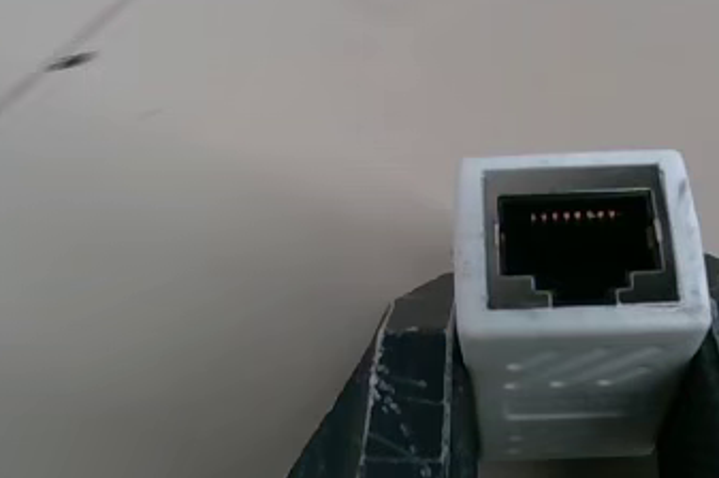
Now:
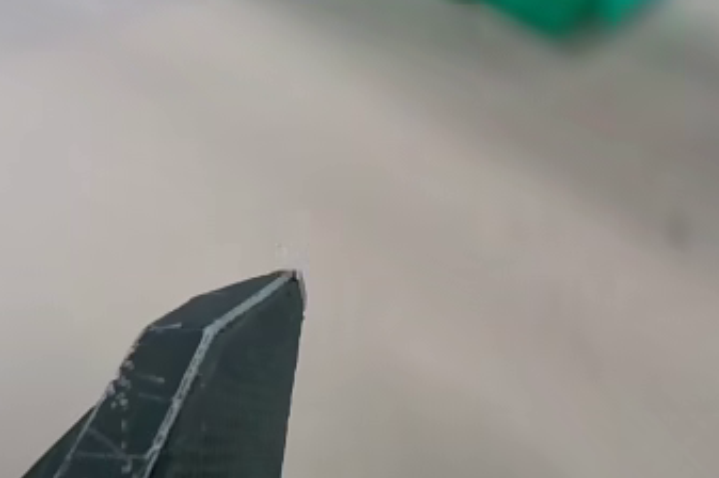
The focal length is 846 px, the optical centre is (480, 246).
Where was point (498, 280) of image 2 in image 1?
out of view
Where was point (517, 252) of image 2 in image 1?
out of view
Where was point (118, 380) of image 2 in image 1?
on the gripper
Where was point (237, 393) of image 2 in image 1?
on the gripper
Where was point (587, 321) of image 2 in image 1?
out of view
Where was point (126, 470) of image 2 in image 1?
on the gripper
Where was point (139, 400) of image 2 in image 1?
on the gripper
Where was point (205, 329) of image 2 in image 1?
on the gripper
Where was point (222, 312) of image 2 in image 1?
on the gripper
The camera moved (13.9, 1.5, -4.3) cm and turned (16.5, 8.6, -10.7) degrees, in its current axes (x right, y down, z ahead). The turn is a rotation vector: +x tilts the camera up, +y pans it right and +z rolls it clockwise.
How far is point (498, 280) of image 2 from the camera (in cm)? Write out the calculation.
In image 1: out of view, so can't triangulate
Depth by eye ~ 19.3 cm
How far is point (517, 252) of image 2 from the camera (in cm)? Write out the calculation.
In image 1: out of view, so can't triangulate
Depth by eye ~ 20.2 cm
